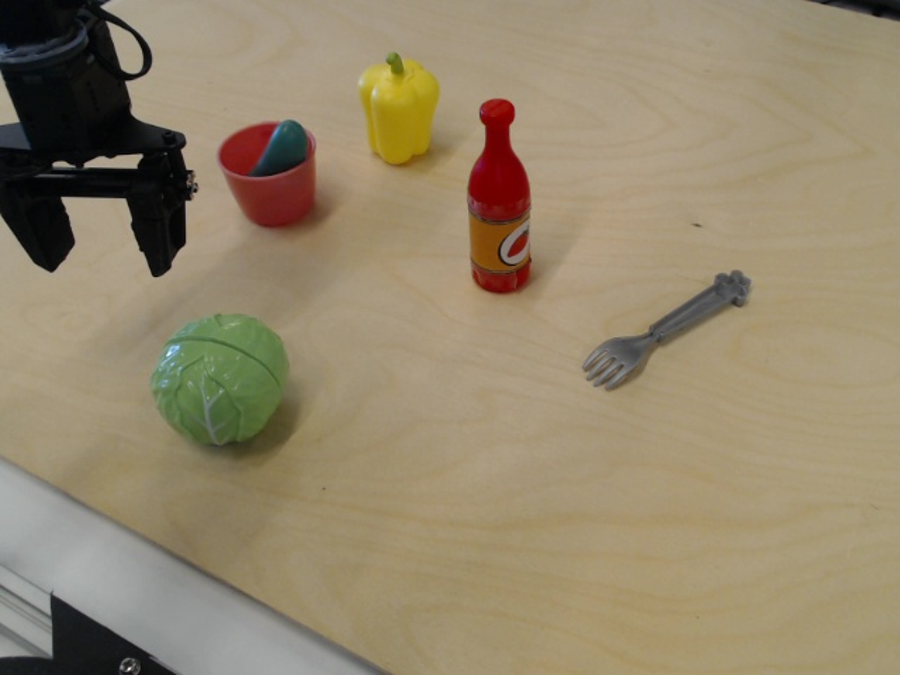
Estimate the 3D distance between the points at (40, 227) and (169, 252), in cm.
6.2
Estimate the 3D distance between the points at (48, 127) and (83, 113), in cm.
1.6
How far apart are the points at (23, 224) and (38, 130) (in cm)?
5.3
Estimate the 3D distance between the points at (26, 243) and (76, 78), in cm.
9.2
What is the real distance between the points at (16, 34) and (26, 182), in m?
0.076
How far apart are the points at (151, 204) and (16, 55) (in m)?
0.077
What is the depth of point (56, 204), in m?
0.411
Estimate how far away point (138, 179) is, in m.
0.372
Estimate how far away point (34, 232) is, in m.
0.394
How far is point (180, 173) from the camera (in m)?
0.376
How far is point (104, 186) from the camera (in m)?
0.382
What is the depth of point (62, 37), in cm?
33.7
